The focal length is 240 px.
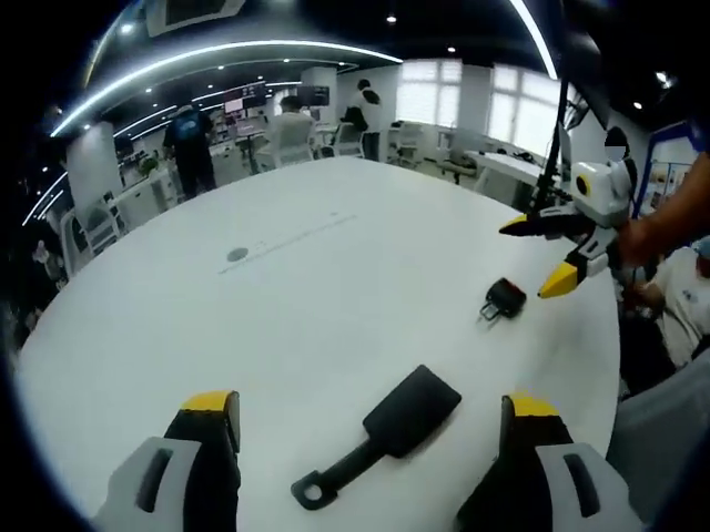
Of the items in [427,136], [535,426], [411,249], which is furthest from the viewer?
[427,136]

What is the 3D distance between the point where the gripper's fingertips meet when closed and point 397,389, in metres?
0.070

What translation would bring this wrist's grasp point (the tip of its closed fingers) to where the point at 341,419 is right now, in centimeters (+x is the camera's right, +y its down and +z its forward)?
(-2.5, 6.0, 6.6)

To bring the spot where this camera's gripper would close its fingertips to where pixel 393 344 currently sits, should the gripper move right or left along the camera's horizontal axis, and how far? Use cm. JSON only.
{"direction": "right", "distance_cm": 2.5}

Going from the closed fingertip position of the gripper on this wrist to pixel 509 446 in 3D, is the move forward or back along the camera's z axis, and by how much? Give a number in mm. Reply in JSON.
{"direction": "back", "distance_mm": 58}

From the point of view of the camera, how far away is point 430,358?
0.760ft

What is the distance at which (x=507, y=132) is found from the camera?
336.4 cm

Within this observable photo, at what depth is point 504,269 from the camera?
35.4 centimetres

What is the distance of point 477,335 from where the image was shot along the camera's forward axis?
253mm

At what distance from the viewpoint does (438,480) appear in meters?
0.136

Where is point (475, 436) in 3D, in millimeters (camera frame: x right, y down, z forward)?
(99, 138, 165)

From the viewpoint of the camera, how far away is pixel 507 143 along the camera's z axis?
3.491 metres

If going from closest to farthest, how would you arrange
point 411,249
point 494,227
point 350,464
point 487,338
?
point 350,464, point 487,338, point 411,249, point 494,227

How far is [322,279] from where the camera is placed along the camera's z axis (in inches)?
12.65

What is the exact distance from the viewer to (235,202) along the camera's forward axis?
1.876 feet

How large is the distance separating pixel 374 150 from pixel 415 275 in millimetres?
3863

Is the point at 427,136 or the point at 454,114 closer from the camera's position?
the point at 454,114

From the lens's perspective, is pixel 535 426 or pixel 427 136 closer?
pixel 535 426

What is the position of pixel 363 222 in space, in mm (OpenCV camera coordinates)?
(-6, -124, 457)

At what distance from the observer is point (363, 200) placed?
55.7cm

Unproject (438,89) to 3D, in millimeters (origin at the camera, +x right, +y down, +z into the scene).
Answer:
(1612, -4344, 3703)

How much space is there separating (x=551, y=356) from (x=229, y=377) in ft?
1.251

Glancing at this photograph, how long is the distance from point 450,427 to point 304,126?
2.695m

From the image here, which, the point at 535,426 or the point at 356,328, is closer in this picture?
the point at 535,426

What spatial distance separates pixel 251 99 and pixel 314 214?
3.361 metres

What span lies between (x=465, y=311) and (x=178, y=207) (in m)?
0.895

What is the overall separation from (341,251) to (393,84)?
606.2 cm
